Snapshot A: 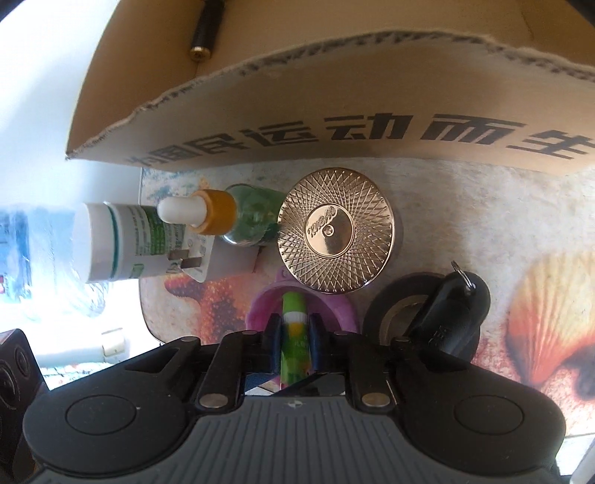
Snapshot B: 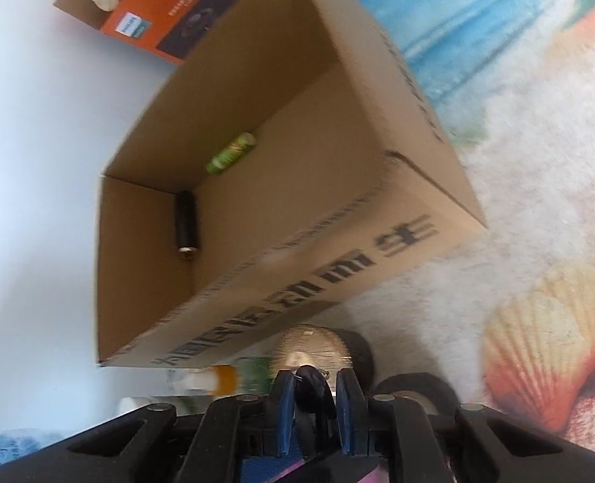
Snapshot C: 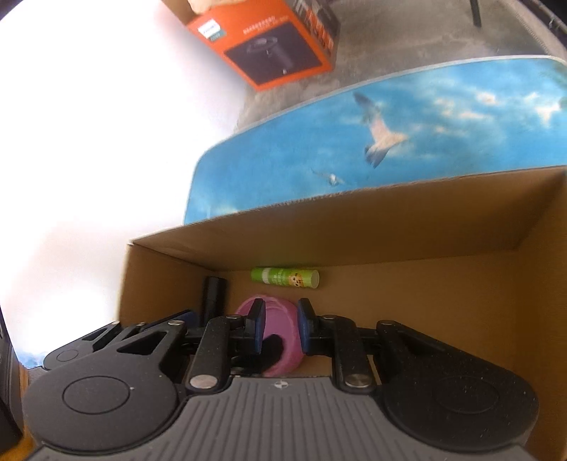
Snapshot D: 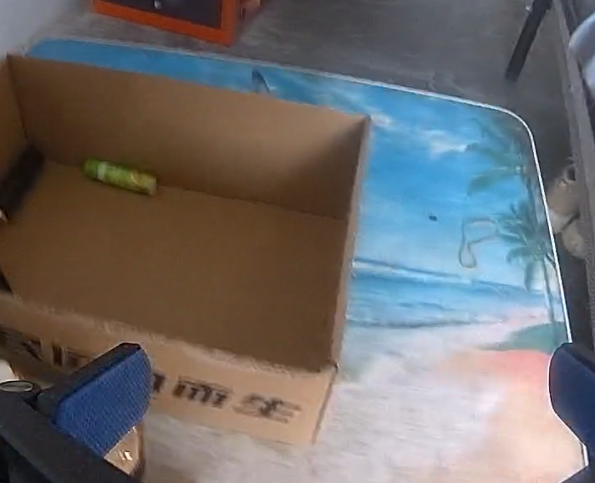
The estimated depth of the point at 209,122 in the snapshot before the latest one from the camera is 39.3 inches.
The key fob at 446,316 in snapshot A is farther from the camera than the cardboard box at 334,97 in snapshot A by 1.4 inches.
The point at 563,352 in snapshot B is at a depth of 6.7 inches.
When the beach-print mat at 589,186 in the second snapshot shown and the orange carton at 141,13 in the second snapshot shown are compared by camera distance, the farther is the orange carton.
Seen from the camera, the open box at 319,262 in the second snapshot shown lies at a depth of 7.9 inches.
